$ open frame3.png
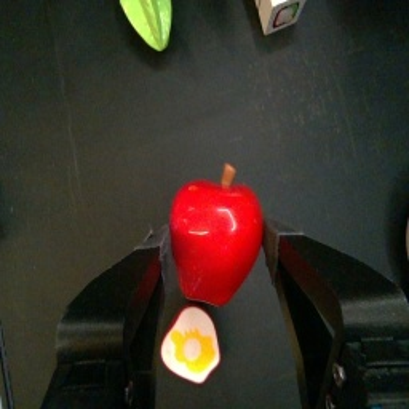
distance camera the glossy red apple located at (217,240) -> 0.12 metres
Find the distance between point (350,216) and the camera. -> 0.27 metres
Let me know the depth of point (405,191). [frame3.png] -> 0.27 metres
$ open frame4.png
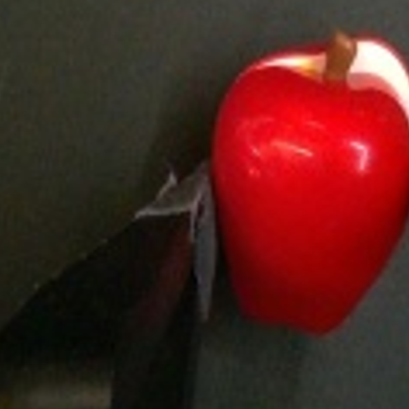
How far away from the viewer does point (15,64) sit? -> 0.17 metres
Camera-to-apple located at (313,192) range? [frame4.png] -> 0.12 metres
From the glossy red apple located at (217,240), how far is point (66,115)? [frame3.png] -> 0.26 metres
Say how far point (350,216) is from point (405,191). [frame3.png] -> 0.06 metres
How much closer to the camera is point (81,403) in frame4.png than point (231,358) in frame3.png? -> 0.19 metres
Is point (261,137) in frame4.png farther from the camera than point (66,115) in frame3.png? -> No
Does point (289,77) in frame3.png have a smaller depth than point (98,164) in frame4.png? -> No
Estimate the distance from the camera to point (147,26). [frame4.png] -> 0.18 metres
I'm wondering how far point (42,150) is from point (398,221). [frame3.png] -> 0.41 metres
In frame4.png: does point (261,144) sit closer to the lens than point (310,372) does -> Yes
